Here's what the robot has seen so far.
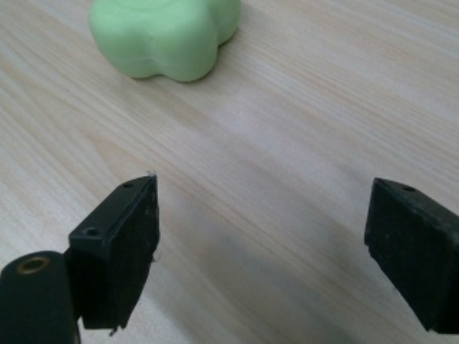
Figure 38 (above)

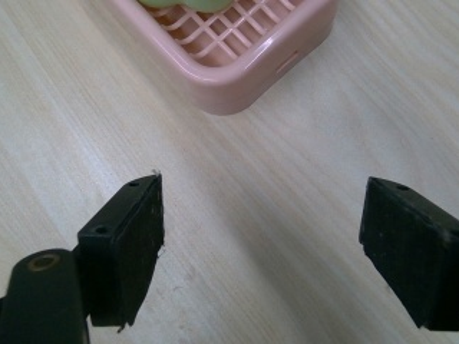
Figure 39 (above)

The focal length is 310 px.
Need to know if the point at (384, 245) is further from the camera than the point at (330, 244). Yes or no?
no

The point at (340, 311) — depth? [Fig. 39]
0.141 metres

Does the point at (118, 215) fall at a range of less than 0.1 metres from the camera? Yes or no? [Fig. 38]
yes

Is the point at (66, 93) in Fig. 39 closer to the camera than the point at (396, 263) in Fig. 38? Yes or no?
no

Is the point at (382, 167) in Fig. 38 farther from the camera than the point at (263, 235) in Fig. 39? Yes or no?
no

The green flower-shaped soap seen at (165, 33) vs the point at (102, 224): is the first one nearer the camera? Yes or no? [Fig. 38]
no

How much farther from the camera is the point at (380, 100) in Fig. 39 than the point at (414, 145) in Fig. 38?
0.021 metres

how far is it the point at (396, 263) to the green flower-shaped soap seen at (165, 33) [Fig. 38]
0.109 metres

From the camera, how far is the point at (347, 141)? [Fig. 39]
0.149 metres

